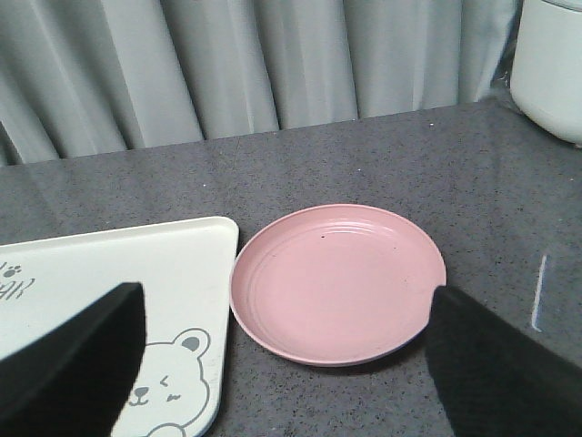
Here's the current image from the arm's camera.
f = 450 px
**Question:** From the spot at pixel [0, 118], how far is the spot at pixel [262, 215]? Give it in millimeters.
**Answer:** 493

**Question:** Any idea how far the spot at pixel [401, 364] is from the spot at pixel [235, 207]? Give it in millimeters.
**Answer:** 295

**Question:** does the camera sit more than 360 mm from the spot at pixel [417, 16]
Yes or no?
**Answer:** yes

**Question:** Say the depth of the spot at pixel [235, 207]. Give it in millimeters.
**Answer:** 578

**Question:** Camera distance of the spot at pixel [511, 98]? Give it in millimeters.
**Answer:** 665

